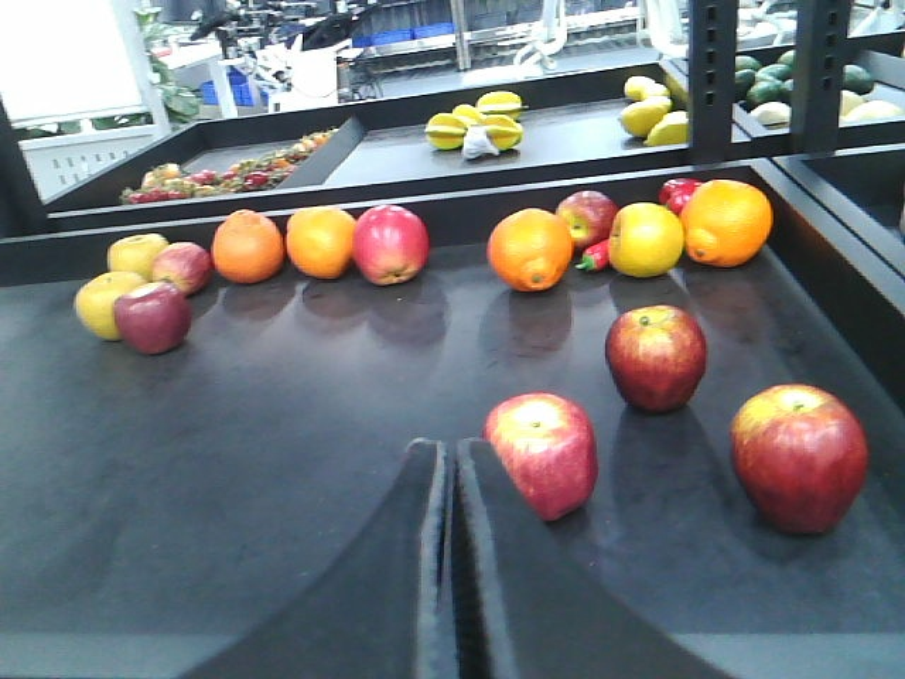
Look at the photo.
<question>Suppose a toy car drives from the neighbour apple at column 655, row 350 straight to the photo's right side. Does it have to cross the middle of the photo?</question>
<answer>no</answer>
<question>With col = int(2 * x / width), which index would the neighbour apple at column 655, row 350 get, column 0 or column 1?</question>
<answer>column 1</answer>
